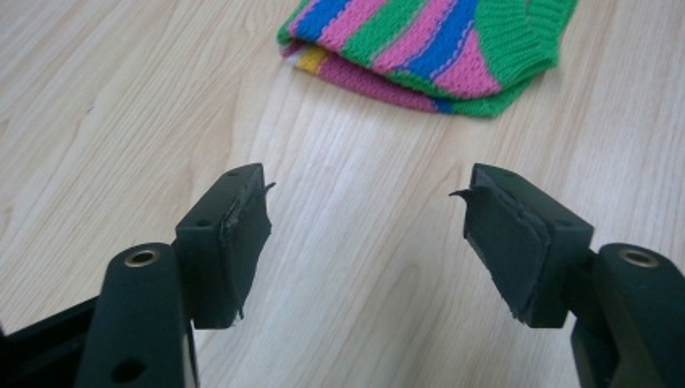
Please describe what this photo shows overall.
Two dark gripper fingers with worn, ragged pads reach in from the lower left and right over a light wood-grain surface. At the top, partly out of frame, lies a folded knitted item with green, pink and blue stripes and a bit of yellow.
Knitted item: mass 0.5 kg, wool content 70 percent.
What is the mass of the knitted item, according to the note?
The note gives its mass as 0.5 kg.
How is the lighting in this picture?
The lighting is bright and fairly even, with a soft pale sheen on the surface.
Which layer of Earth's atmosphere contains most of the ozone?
The stratosphere
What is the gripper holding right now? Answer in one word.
Nothing
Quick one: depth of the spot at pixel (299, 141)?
about 18.2cm
